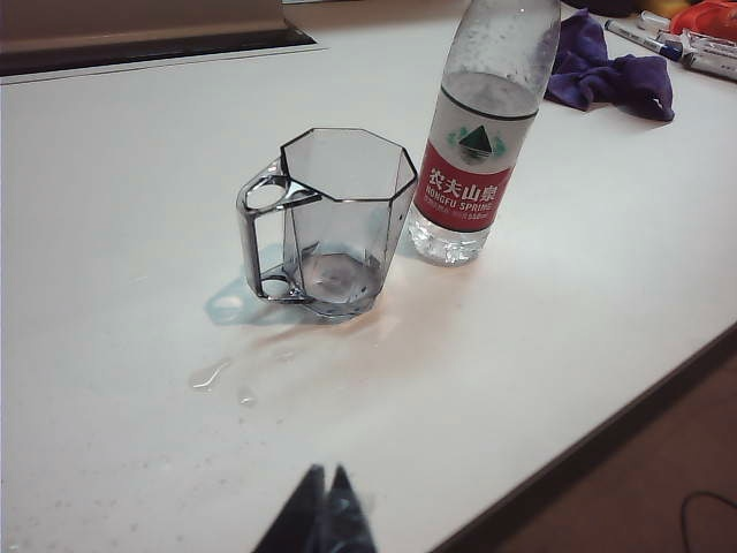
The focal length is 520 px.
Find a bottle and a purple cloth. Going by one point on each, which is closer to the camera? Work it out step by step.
Bottle: at (504, 43), depth ≈ 29.7 cm
Purple cloth: at (584, 77), depth ≈ 66.1 cm
Depths: 29.7 < 66.1
Closer: bottle
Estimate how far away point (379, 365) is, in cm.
32.7
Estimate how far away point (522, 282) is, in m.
0.404
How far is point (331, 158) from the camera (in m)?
0.329
